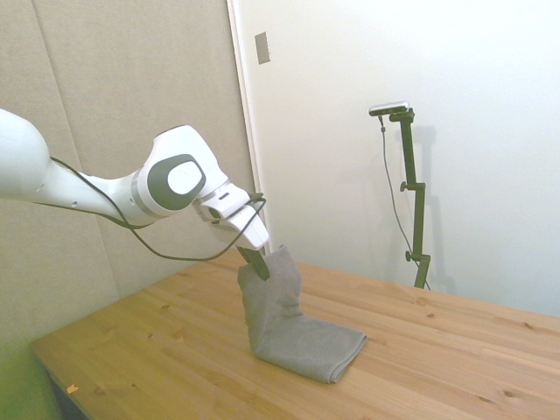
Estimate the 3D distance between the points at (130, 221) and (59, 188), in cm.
12.6
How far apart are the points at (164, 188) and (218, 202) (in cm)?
10.7
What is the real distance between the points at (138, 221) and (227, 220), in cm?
15.5
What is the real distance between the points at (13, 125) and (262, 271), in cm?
48.3
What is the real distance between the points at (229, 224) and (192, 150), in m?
0.152
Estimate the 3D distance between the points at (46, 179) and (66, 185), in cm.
8.0
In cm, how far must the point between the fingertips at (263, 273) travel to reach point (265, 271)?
1.0
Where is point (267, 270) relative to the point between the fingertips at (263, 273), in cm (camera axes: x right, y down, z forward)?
0.8, -0.6, -0.5
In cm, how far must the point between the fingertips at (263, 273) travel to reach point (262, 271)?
1.3
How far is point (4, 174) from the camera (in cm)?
39.1
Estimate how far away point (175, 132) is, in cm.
60.0
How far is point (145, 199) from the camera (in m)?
0.551
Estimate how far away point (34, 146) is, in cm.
41.5
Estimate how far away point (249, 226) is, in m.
0.612
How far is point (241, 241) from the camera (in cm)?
66.1
